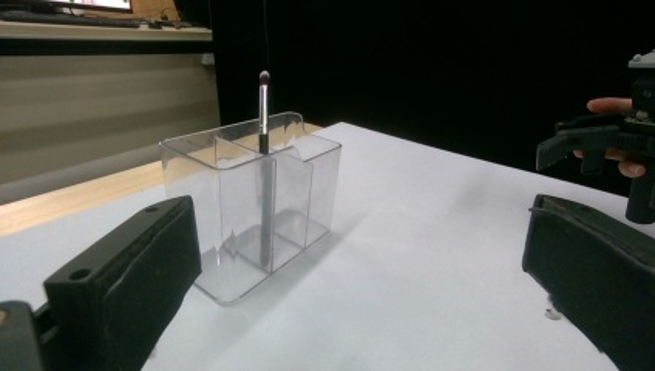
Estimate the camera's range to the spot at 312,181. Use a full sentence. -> The estimated depth of the spot at 312,181 from the camera is 257 millimeters.
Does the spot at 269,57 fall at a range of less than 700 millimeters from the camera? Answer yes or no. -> No
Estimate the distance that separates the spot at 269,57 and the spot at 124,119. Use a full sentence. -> The segment joining the spot at 269,57 and the spot at 124,119 has a length of 667 millimeters.
